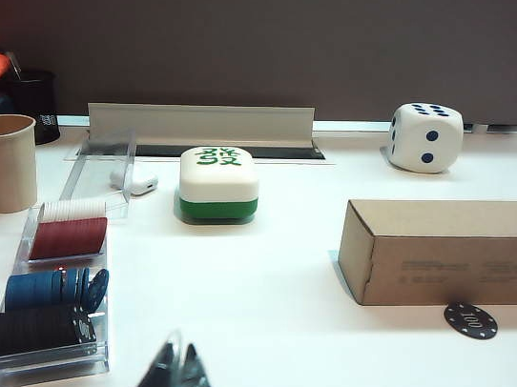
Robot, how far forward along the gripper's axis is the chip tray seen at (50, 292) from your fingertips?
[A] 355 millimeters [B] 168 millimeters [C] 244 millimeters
[B] 168 millimeters

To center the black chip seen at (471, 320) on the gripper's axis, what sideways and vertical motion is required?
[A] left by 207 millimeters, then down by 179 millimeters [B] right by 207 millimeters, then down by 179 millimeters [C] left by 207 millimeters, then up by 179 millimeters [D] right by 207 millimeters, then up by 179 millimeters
[B] right by 207 millimeters, then down by 179 millimeters

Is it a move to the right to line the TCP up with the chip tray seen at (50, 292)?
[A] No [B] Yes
[A] No

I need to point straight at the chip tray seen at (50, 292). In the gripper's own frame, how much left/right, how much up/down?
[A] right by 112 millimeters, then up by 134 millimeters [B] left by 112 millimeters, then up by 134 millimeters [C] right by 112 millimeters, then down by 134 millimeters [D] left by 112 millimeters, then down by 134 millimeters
[D] left by 112 millimeters, then down by 134 millimeters

